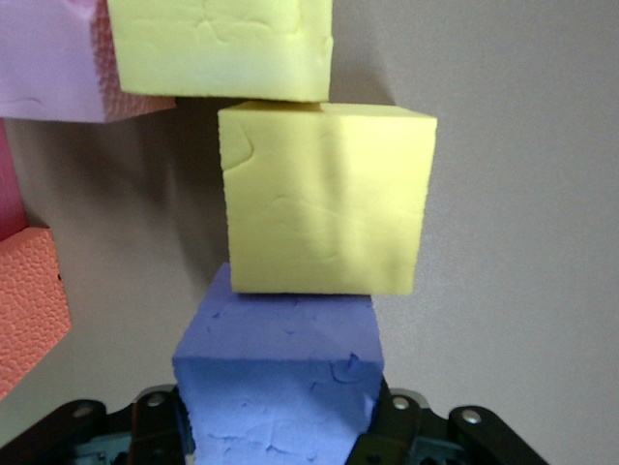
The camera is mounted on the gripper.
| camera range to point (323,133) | 107 mm |
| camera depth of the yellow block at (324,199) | 114 mm |
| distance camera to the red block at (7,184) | 166 mm |
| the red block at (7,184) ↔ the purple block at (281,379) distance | 154 mm |
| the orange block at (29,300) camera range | 170 mm |
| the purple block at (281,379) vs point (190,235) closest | the purple block at (281,379) |
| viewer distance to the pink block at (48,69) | 100 mm |
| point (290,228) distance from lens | 118 mm |
